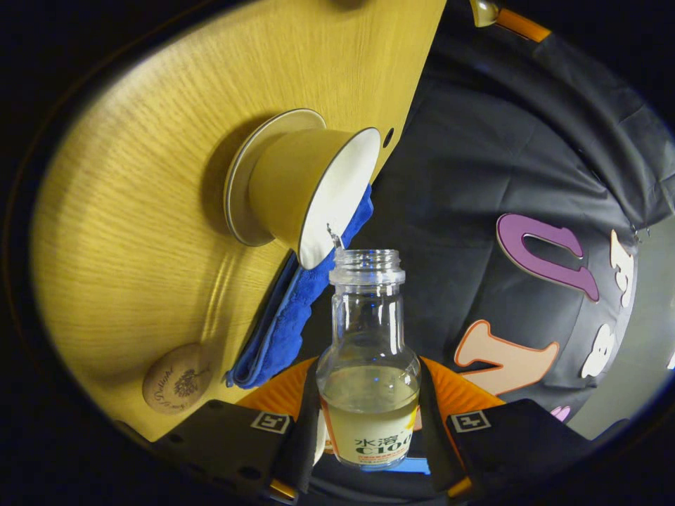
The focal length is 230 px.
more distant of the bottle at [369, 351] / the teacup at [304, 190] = the bottle
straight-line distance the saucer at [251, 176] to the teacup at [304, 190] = 32 millimetres
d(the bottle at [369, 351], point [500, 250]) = 483 millimetres
